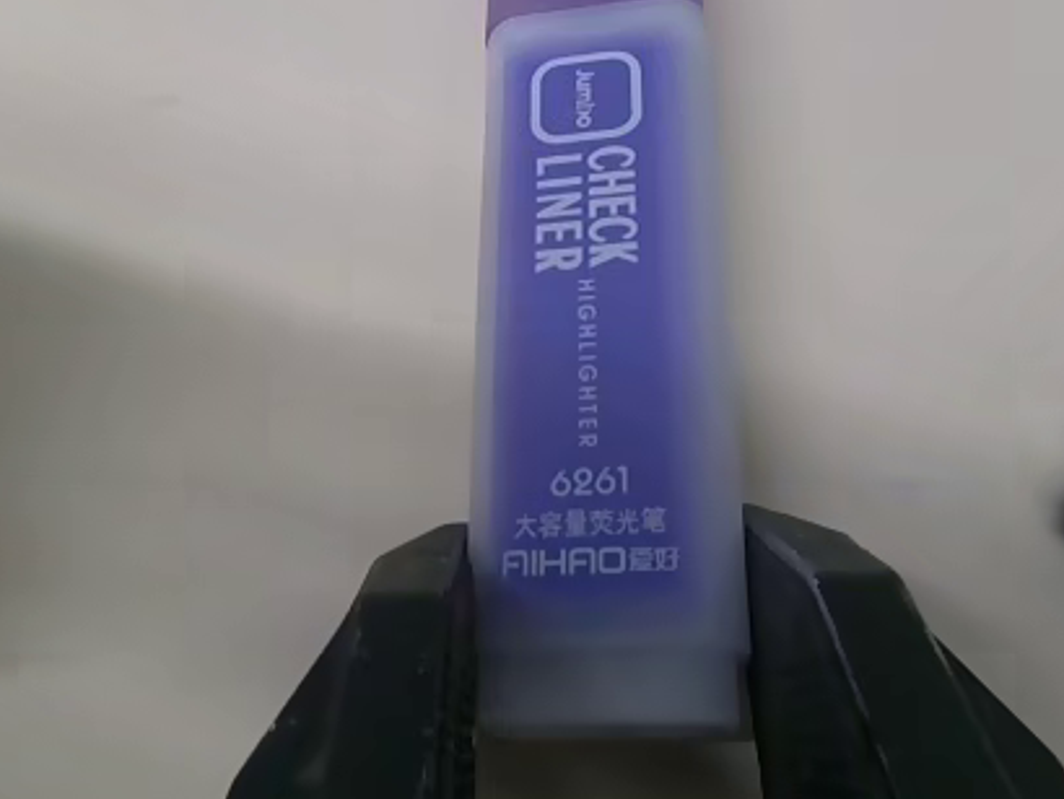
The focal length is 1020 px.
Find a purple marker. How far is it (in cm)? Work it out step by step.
Position in the image: (605, 512)
Endpoints: (482, 283), (723, 275)
Size in pixels = √((723 − 482)² + (283 − 275)²) = 241 px
Real size ≈ 2.3 cm
Depth = focal length × real size / size in pixels = 1020 × 2.3 / 241 = 9.7 cm
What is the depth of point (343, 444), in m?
0.12
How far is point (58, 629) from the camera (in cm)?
11.0
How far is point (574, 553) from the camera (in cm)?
8.8
